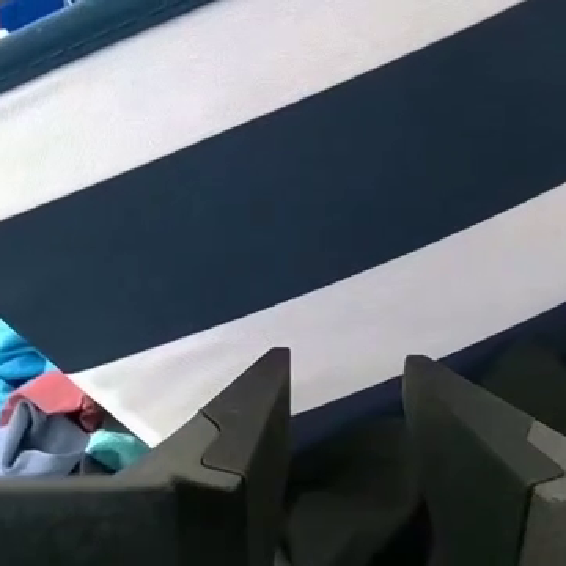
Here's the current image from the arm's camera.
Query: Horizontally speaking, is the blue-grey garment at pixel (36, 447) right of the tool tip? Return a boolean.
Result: false
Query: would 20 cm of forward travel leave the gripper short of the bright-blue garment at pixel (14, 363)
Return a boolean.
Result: true
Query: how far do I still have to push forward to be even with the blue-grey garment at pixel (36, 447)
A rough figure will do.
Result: 18 cm
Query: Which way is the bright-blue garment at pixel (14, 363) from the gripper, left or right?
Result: left
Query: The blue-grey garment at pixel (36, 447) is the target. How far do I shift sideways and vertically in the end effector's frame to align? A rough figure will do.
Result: 19 cm left, 16 cm down
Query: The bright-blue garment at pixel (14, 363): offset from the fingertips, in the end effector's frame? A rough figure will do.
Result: 25 cm left, 16 cm down, 28 cm forward
